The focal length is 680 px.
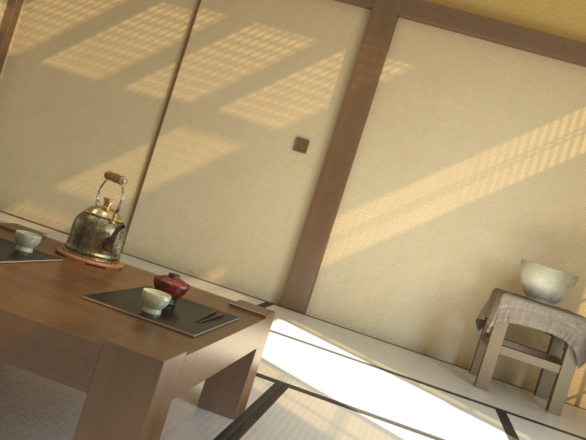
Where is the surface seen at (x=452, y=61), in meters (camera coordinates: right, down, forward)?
(1.13, -1.12, 4.76)

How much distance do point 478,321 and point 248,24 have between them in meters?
2.70

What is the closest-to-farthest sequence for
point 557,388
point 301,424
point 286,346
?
point 301,424 → point 286,346 → point 557,388

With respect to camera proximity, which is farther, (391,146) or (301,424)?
(391,146)

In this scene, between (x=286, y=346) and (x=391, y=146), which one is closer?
(x=286, y=346)

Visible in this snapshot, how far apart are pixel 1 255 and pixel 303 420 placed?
1146 millimetres

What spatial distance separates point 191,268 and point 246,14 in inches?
75.8

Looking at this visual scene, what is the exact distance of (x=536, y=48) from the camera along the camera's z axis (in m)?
4.59

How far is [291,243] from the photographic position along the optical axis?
16.2ft

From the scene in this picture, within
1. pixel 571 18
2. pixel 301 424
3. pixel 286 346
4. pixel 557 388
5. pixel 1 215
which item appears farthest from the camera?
pixel 1 215

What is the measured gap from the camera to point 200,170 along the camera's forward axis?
5086 millimetres

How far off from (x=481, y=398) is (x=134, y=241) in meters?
2.76

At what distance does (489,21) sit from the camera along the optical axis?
4651 mm

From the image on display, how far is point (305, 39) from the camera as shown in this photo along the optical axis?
4.97 metres

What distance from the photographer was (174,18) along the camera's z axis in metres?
5.20

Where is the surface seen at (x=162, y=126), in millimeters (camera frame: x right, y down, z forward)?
(-971, -699, 5156)

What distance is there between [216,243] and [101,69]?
162 centimetres

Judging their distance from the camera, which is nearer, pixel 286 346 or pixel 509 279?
pixel 286 346

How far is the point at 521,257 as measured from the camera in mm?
4621

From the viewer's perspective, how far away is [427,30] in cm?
480

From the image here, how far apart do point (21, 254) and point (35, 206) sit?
3579 millimetres

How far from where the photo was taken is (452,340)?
15.4 feet

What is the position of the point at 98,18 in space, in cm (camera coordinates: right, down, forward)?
(-149, -154, 531)
